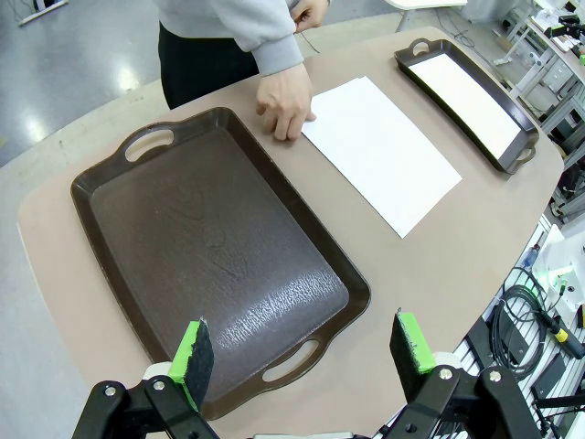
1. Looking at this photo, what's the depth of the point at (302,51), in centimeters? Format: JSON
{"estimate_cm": 201.0}
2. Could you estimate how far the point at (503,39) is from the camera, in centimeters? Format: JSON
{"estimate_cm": 276.1}
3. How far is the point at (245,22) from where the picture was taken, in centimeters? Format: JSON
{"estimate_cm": 42.3}
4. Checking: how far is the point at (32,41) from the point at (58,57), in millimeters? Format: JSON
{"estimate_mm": 464}
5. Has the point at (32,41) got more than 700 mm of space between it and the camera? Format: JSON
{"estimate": true}
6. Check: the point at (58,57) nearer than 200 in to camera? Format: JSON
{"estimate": true}
